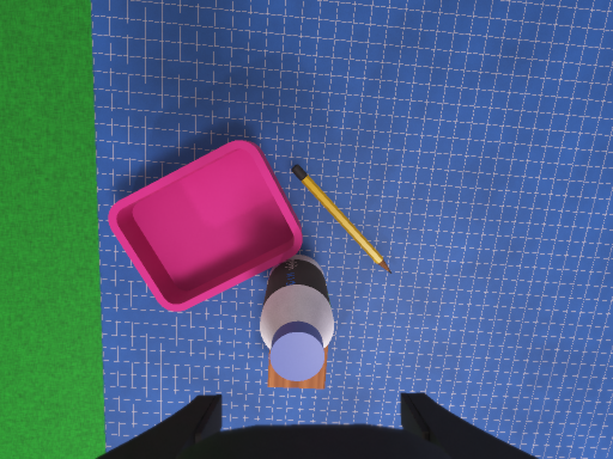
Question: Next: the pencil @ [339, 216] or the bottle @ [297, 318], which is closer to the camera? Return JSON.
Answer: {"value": "bottle"}

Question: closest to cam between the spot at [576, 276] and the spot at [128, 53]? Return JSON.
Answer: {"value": "spot at [128, 53]"}

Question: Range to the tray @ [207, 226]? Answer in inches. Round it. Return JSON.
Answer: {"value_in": 12}

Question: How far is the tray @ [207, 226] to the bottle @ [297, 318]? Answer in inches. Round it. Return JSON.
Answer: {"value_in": 5}

